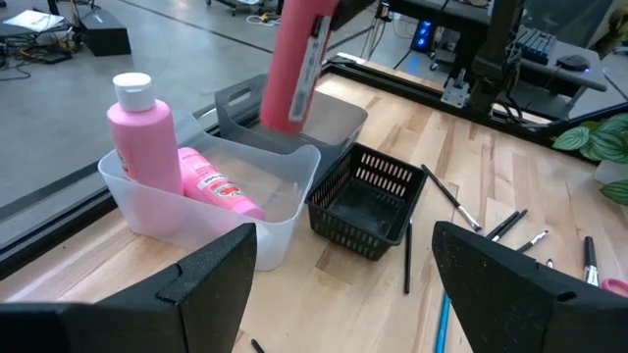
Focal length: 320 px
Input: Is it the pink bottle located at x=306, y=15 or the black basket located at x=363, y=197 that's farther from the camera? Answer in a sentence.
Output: Of the pink bottle located at x=306, y=15 and the black basket located at x=363, y=197, the camera is farther from the black basket.
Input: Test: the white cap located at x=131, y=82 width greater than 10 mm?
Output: yep
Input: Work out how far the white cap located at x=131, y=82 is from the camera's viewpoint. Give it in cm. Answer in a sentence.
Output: The distance between the lens and the white cap located at x=131, y=82 is 24.8 cm.
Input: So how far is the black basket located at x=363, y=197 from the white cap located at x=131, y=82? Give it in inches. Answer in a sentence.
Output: Measured in 3D, the distance from the black basket located at x=363, y=197 to the white cap located at x=131, y=82 is 12.1 in.
